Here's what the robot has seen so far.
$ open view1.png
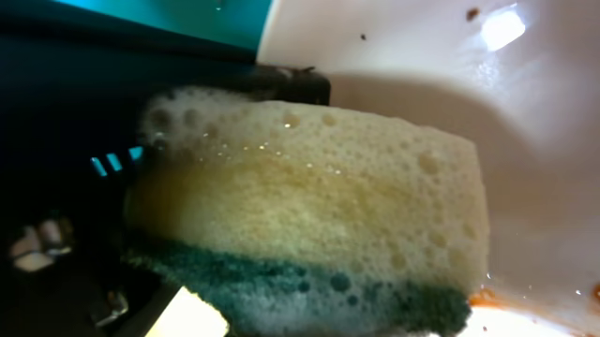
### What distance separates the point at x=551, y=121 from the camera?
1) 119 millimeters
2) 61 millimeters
2) 61 millimeters

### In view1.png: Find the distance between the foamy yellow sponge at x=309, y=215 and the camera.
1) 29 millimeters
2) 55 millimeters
2) 55 millimeters

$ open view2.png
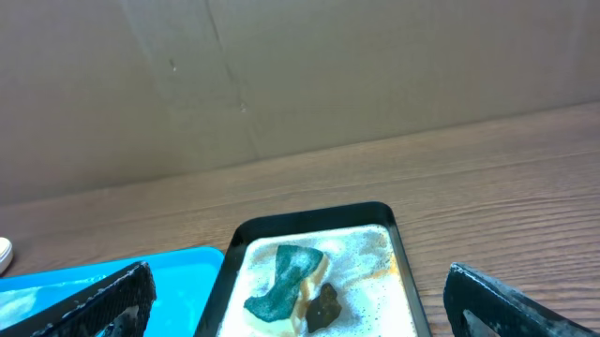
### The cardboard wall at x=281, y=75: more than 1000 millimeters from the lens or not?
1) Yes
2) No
2) No

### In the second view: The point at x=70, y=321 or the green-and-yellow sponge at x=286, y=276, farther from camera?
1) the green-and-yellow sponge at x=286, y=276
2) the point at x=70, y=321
1) the green-and-yellow sponge at x=286, y=276

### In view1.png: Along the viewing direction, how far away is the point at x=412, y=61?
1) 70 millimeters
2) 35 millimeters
1) 70 millimeters

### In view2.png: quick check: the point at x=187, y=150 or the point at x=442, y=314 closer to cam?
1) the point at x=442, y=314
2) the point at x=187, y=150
1) the point at x=442, y=314

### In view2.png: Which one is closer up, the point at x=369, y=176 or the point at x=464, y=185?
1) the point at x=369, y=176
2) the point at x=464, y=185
2) the point at x=464, y=185

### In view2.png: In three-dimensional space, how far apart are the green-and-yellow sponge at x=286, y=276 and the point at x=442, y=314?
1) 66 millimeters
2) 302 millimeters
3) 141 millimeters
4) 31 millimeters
3) 141 millimeters

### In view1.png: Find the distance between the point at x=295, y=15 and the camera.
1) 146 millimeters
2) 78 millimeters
2) 78 millimeters

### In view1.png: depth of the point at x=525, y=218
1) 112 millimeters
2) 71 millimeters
2) 71 millimeters

